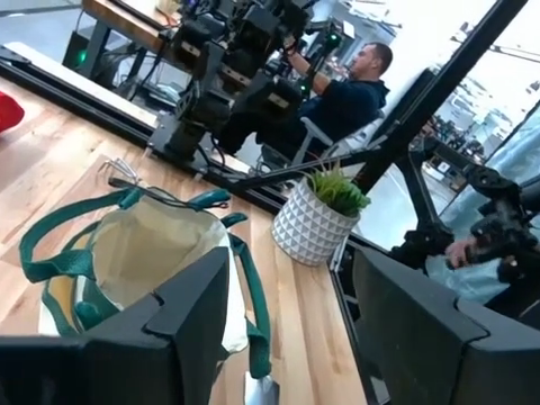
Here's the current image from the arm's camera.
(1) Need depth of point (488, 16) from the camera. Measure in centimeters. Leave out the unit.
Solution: 63.5
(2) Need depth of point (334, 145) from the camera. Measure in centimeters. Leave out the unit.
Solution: 269.0
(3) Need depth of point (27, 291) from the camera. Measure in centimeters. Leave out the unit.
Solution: 35.9
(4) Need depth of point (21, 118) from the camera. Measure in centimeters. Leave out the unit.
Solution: 52.2
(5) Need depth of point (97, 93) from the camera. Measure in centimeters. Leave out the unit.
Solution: 79.2
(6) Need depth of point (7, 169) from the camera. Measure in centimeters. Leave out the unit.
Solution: 47.4
